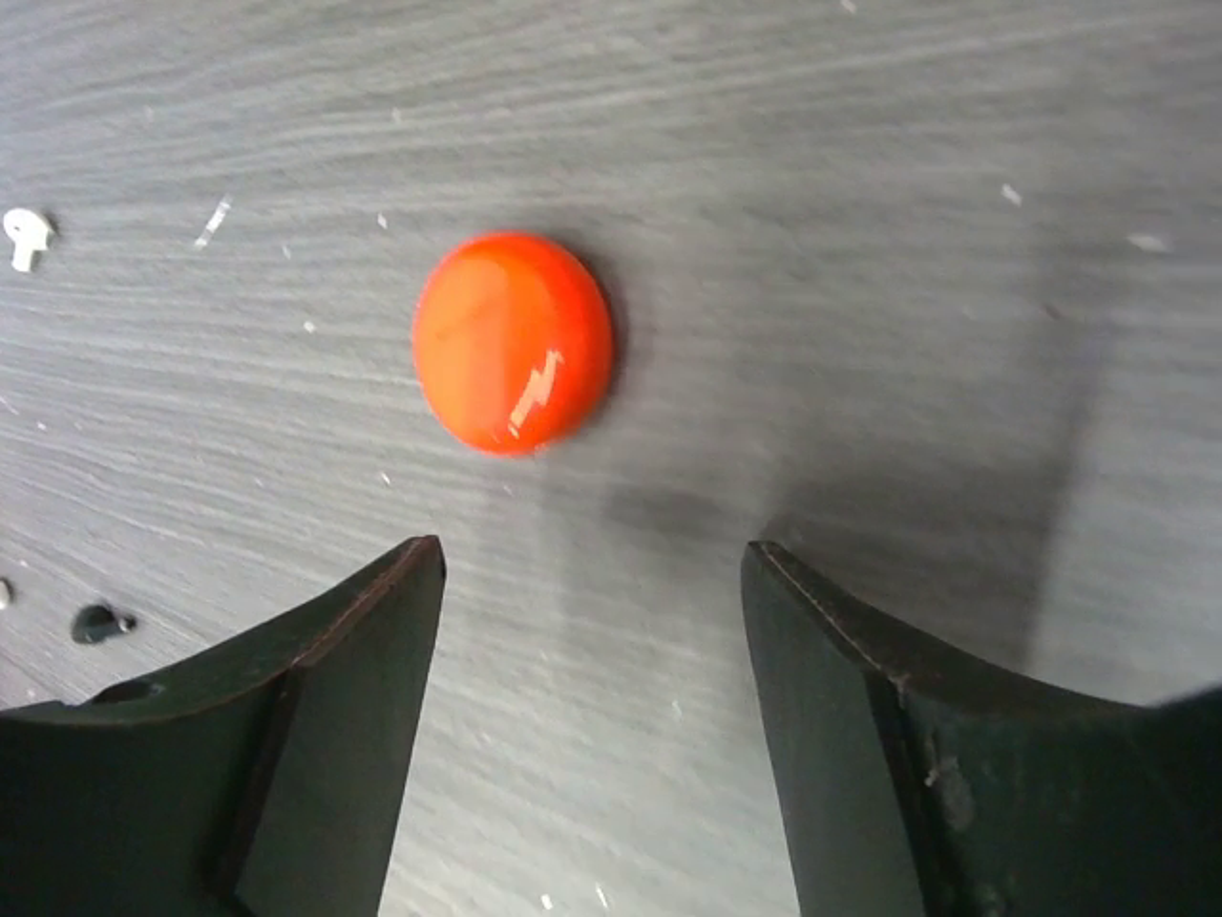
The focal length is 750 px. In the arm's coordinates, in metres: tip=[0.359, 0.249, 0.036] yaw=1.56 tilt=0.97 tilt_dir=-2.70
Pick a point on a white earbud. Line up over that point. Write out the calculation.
White earbud: pixel (27, 228)
Going straight down, the gripper lands at: (641, 544)
Error right in the image ≈ -0.284 m
Error up in the image ≈ 0.111 m
Image right, in the arm's axes = (cos(yaw), sin(yaw)) = (cos(1.56), sin(1.56)) = (0.011, 1.000)
Image up, in the arm's axes = (-sin(yaw), cos(yaw)) = (-1.000, 0.011)
Move = error right × image right + error up × image up = -0.284 × (0.011, 1.000) + 0.111 × (-1.000, 0.011) = (-0.114, -0.283) m
Target = tip + move = (0.359, 0.249) + (-0.114, -0.283) = (0.245, -0.034) m
Length of the move = √((-0.114)² + (-0.283)²) = 0.305 m
Already lined up (within 0.02 m)? 0.305 ≥ 0.02, so no
